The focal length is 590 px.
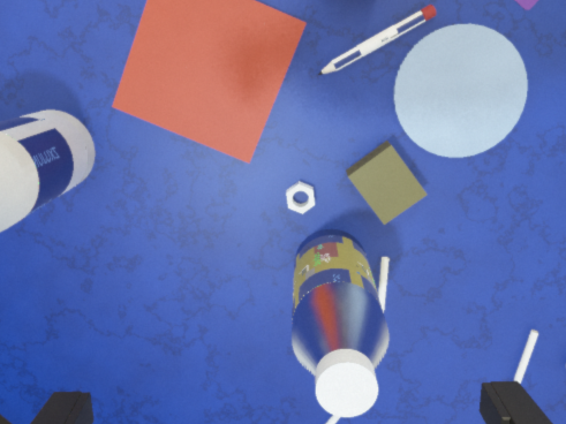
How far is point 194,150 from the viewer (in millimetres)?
427

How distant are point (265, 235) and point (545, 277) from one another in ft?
0.705

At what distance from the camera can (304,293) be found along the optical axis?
34.8cm

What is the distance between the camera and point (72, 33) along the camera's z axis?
1.335 feet

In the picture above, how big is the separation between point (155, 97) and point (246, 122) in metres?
0.066

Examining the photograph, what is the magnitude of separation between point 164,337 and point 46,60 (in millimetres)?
226

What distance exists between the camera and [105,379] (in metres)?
0.482

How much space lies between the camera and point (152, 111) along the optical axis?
1.363 feet

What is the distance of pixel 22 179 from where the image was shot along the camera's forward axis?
320 millimetres

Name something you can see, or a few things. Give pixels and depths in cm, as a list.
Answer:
- tile [206,62]: 40.5 cm
- block [385,182]: 40.7 cm
- coaster [460,90]: 40.5 cm
- nut [296,205]: 42.8 cm
- pen [380,39]: 39.4 cm
- bottle [338,320]: 31.2 cm

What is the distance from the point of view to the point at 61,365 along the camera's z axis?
48.0 centimetres

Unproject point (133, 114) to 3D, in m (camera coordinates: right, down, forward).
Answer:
(-0.107, -0.069, 0.416)

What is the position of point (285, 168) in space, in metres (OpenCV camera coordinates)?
(0.002, -0.032, 0.429)

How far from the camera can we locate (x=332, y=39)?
15.85 inches

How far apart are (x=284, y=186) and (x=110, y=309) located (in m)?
0.171
